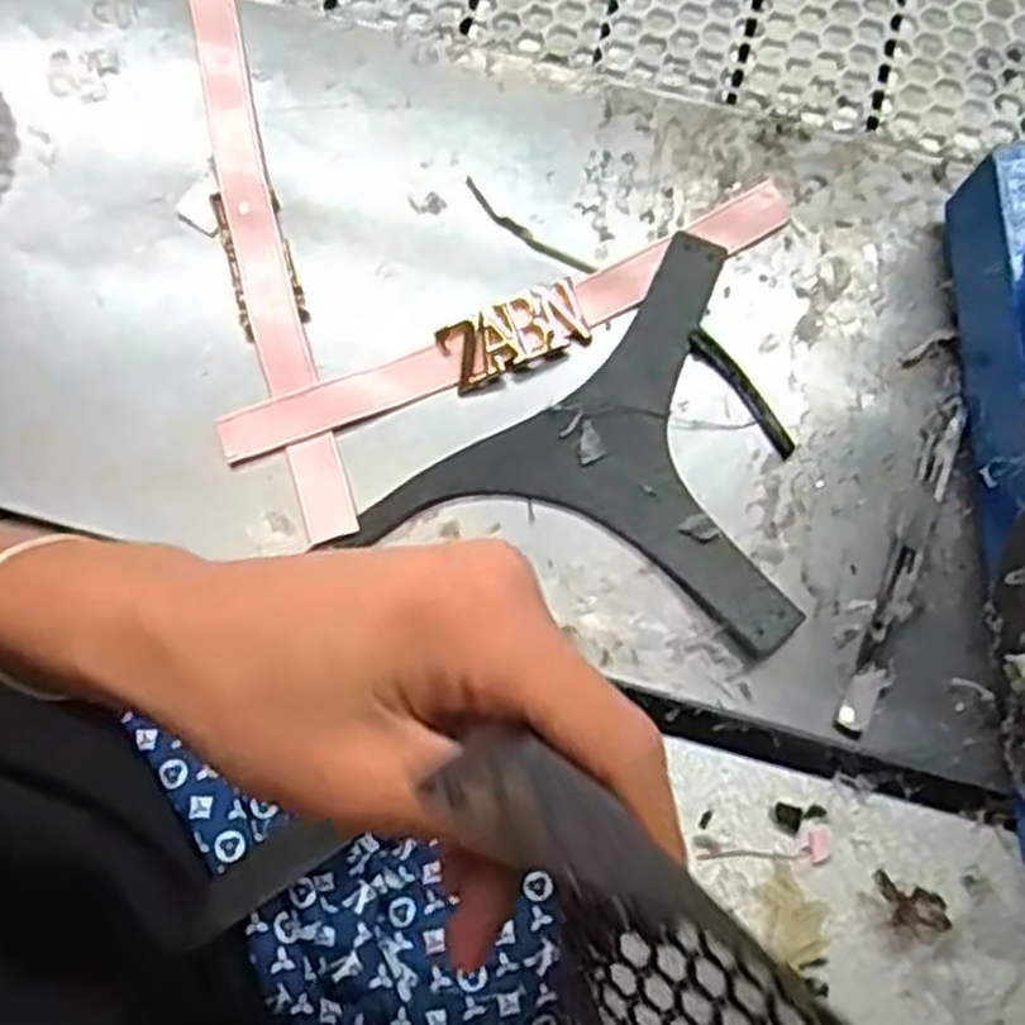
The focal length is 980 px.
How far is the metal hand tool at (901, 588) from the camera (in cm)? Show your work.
Edges: (960, 399), (849, 738)
Real size across the line of sight ≈ 14.0 cm
Apparent size = √((960 - 849)² + (738 - 399)²) = 357 px
Distance = focal length × real size / apparent size = 980 × 14.0 / 357 = 38.4 cm
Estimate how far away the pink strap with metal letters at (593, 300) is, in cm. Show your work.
Edges: (224, 453), (786, 210)
Real size across the line of sight ≈ 25.4 cm
Apparent size = √((786 - 224)² + (453 - 210)²) = 612 px
Distance = focal length × real size / apparent size = 980 × 25.4 / 612 = 40.7 cm
